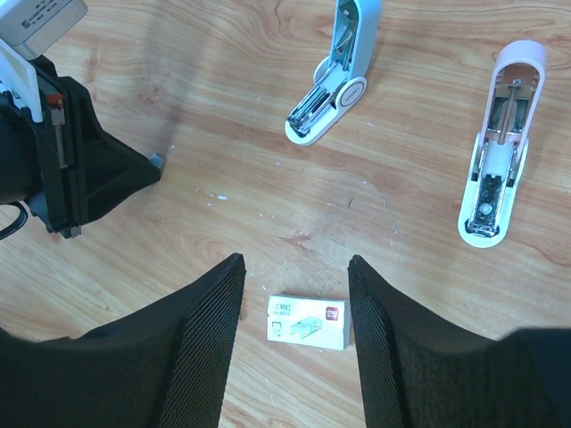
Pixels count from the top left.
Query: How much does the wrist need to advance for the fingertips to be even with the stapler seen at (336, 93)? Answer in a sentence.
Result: The gripper's remaining advance to be level with the stapler seen at (336, 93) is 14.4 cm.
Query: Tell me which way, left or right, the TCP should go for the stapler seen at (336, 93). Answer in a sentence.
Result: Horizontally, the stapler seen at (336, 93) is offset from the gripper to the right.
